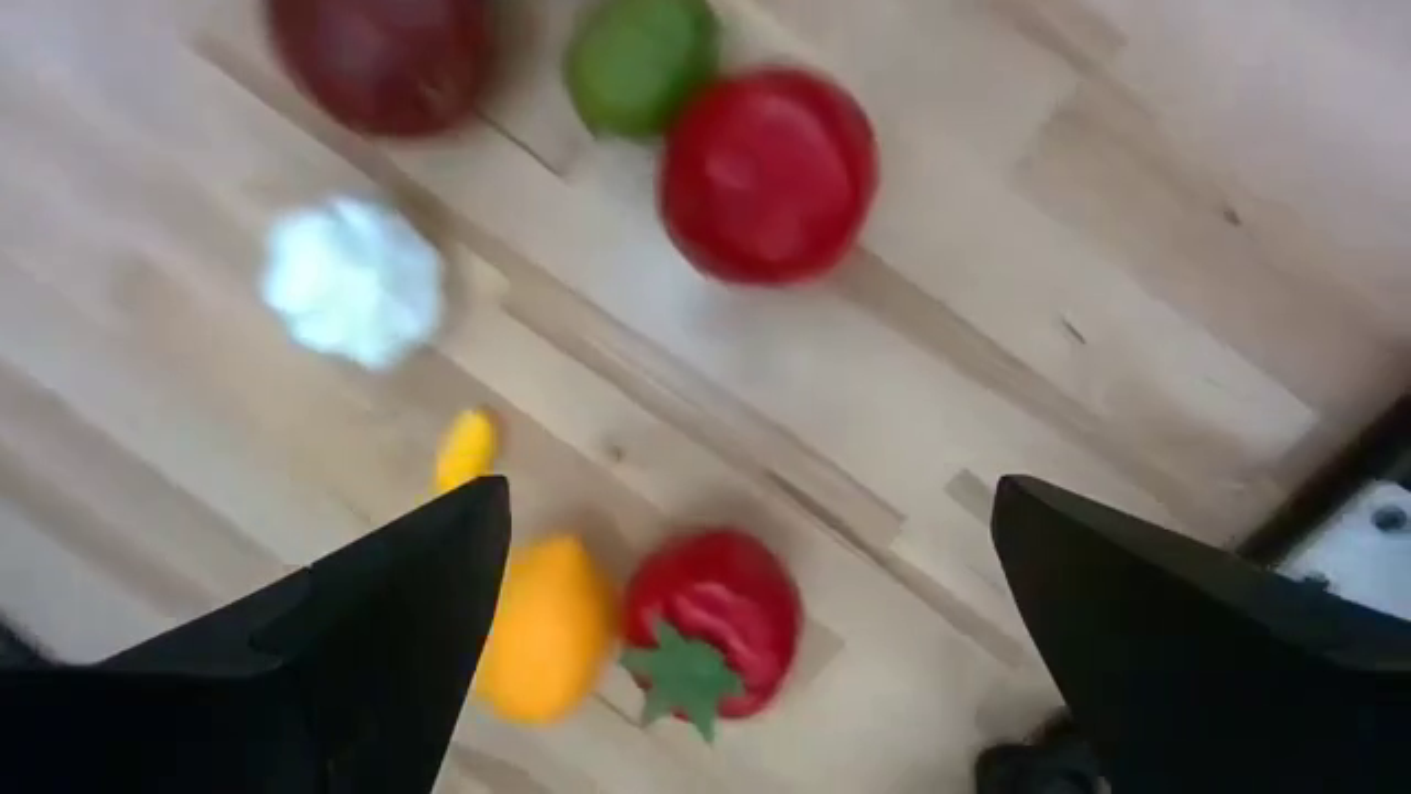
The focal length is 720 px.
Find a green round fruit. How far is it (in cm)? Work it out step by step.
Position in the image: (644, 51)
Opposite edges: (565, 69), (715, 69)
Size in pixels = 715 − 565 = 150 px
Physical size ≈ 4.6 cm
Depth = focal length × physical size ÷ size in pixels = 720 × 4.6 ÷ 150 = 22.1 cm
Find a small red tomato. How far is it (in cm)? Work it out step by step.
Position in the image: (766, 188)
Opposite edges: (660, 175), (876, 175)
Size in pixels = 876 − 660 = 216 px
Physical size ≈ 6.4 cm
Depth = focal length × physical size ÷ size in pixels = 720 × 6.4 ÷ 216 = 21.3 cm
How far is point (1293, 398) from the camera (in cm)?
24.3
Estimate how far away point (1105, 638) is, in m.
0.083
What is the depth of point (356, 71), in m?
0.209
